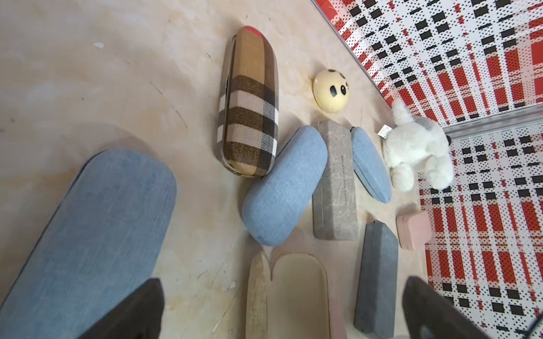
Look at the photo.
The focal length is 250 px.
**Camera-to-spot at pixel (243,121) range? (Unit: inches) No need to be exact. Reply in plain English.**
9 inches from the camera.

**How far is the spot at pixel (428,58) from where the picture was taken? (Unit: inches) No need to be exact. Reply in plain English.**
Close to 23 inches.

**Depth estimate for the spot at pixel (124,101), please. (Unit: inches) No need to be exact. Reply in plain English.**
The spot at pixel (124,101) sits about 8 inches away.

**Is the spot at pixel (69,81) nearer the camera than the spot at pixel (245,228), or is it the reverse? Reply in plain English.**
The closer one is the spot at pixel (69,81).

**Could you estimate how far the spot at pixel (473,50) is from the camera? (Unit: inches) No need to be exact. Reply in plain English.**
Approximately 21 inches.

**Estimate the camera's range to the spot at pixel (213,82). (Unit: inches) No need to be exact. Reply in plain English.**
Approximately 10 inches.

